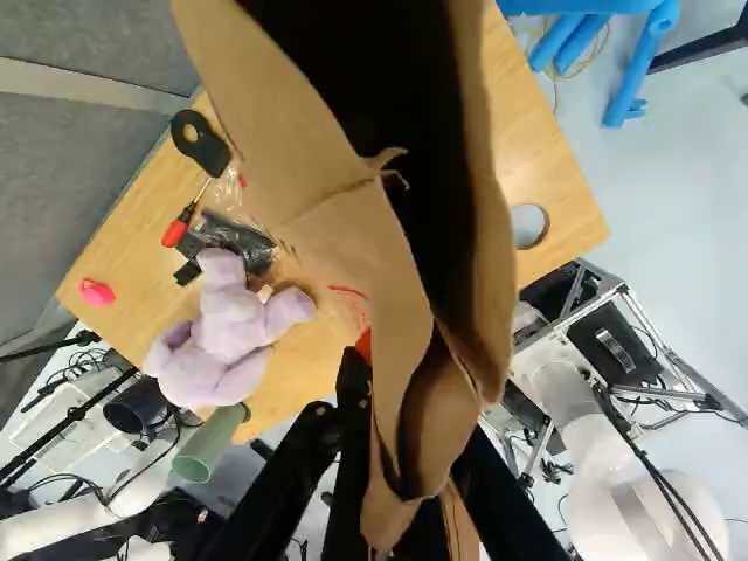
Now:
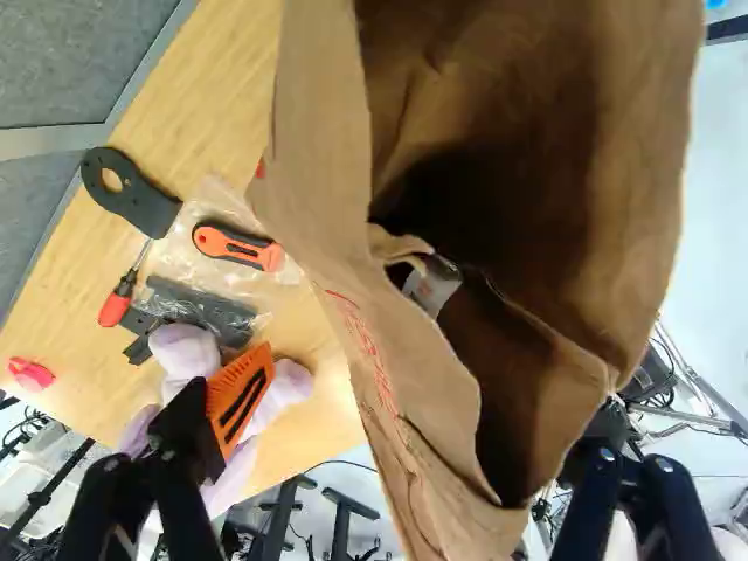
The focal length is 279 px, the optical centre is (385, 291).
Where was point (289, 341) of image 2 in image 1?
[299, 274]
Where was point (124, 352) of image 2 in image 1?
[174, 274]
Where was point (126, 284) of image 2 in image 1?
[187, 213]
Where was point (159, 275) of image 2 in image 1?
[211, 207]
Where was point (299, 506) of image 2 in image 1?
hidden
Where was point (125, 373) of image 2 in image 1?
[170, 297]
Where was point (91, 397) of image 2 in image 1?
[139, 319]
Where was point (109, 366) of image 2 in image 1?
[159, 289]
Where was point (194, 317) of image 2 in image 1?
[231, 242]
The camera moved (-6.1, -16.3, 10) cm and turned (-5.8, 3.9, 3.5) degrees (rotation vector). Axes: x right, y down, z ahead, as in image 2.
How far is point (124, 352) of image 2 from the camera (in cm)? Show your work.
Match in image 1: (174, 274)
Lens distortion: small
Corrected for the turn = (174, 274) rotated by (5.8, -3.9, -3.5) degrees = (139, 258)
Shift in y = 258 - 352 = -94 px
Pixels from centre = 258 - 291 = -33 px
Depth = (focal length * move down - pixels from centre * move ahead) / shift = (279 * (-16.3) - (-33) * 10) / (-94) = (-4547.7 - (-330)) / (-94) = -4217.7 / (-94) = 44.9 cm
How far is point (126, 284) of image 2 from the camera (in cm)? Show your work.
Match in image 1: (187, 213)
Lens distortion: small
Corrected for the turn = (187, 213) rotated by (5.8, -3.9, -3.5) degrees = (144, 190)
Shift in y = 190 - 284 = -94 px
Pixels from centre = 190 - 291 = -101 px
Depth = (focal length * move down - pixels from centre * move ahead) / shift = (279 * (-16.3) - (-101) * 10) / (-94) = (-4547.7 - (-1010)) / (-94) = -3537.7 / (-94) = 37.6 cm
